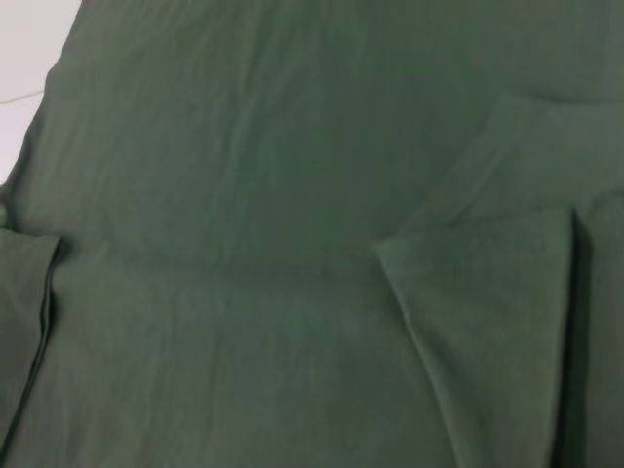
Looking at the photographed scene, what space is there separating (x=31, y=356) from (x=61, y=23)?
37.7 cm

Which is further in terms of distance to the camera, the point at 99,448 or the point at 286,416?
the point at 99,448

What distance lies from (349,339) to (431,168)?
9.0 cm

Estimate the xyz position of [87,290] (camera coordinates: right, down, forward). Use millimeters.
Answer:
(-153, 36, 395)

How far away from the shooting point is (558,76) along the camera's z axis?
0.265 m

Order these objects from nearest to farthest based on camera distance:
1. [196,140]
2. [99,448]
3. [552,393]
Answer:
[552,393] → [99,448] → [196,140]

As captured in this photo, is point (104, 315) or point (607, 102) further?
point (104, 315)

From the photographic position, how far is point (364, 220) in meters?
0.293

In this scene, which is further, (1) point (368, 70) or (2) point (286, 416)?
(1) point (368, 70)

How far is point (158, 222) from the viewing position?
1.282 ft

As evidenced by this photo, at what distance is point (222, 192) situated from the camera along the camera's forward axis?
0.364m

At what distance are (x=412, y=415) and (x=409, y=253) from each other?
71 millimetres

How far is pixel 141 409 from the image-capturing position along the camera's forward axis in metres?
0.327

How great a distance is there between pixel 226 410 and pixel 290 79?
202 mm

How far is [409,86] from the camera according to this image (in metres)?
0.312

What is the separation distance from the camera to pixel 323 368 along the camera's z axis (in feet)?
0.892

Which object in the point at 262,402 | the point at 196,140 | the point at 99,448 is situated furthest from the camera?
the point at 196,140

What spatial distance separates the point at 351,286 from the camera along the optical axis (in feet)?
0.922

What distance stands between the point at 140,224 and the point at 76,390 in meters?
0.112

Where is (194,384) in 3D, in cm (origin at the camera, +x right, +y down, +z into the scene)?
(-6.5, 7.9, 31.2)

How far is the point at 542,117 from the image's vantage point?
0.854 feet

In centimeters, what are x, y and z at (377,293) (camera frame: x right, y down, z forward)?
(2.7, 2.7, 27.1)

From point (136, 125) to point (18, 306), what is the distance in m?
0.157
